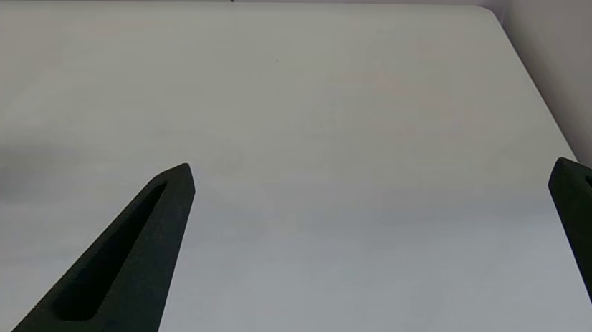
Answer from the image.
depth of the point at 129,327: 8 centimetres
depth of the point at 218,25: 65 centimetres
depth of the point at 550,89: 52 centimetres
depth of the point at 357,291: 31 centimetres
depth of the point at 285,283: 31 centimetres
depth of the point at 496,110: 47 centimetres
